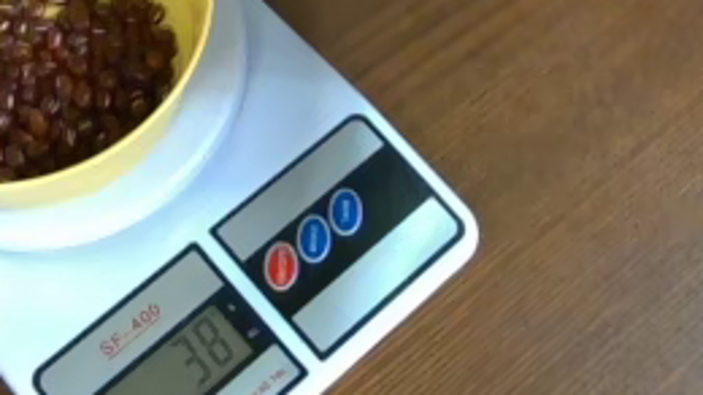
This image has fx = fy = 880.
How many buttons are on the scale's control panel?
There are three buttons on the panel.
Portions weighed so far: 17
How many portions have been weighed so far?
17 portions
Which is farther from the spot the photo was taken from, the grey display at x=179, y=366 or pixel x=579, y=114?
pixel x=579, y=114
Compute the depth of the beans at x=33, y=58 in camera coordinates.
0.272 m
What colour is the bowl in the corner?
The bowl is yellow.
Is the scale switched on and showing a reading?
Yes, its screen is showing a number.
